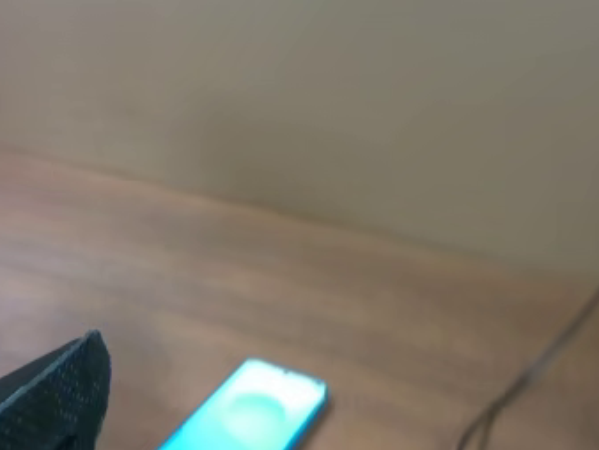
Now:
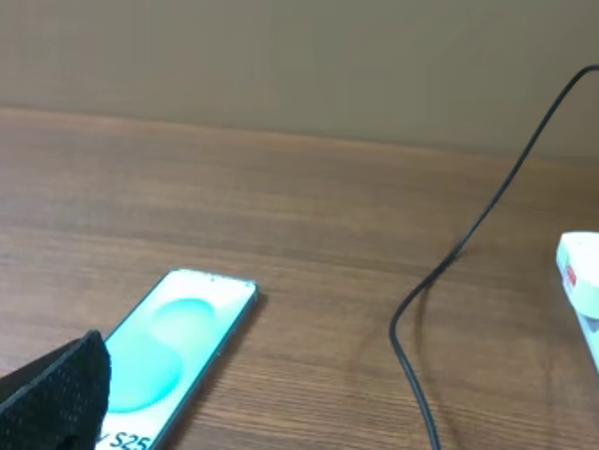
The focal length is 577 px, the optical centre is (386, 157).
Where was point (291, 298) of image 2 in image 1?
[358, 408]
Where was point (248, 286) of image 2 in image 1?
[319, 387]
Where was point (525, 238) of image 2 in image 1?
[593, 375]
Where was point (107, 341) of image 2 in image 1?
[182, 425]
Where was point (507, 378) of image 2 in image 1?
out of view
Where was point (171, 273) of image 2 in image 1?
[246, 362]
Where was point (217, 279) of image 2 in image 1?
[289, 375]
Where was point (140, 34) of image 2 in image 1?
[242, 125]
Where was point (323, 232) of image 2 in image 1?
[392, 342]
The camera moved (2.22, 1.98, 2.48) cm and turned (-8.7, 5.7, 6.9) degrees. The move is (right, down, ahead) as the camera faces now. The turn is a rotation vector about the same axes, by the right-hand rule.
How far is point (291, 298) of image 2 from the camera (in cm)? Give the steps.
In image 1: (358, 408)
Lens distortion: small
Corrected for the turn = (358, 408) rotated by (8.7, -5.7, -6.9) degrees = (327, 316)
Disparity in x = 327 − 291 = 36 px
Pixels from centre = 327 − 386 = -59 px
Depth = (focal length × move right − pixels from centre × move ahead) ÷ disparity = (577 × 2.22 − (-59) × 2.48) ÷ 36 = (1280.94 − (-146.32)) ÷ 36 = 1427.26 ÷ 36 = 39.6 cm
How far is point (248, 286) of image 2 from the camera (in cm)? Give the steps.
In image 1: (319, 387)
Lens distortion: small
Corrected for the turn = (319, 387) rotated by (8.7, -5.7, -6.9) degrees = (287, 303)
Disparity in x = 287 − 248 = 39 px
Pixels from centre = 287 − 386 = -99 px
Depth = (focal length × move right − pixels from centre × move ahead) ÷ disparity = (577 × 2.22 − (-99) × 2.48) ÷ 39 = (1280.94 − (-245.52)) ÷ 39 = 1526.46 ÷ 39 = 39.1 cm
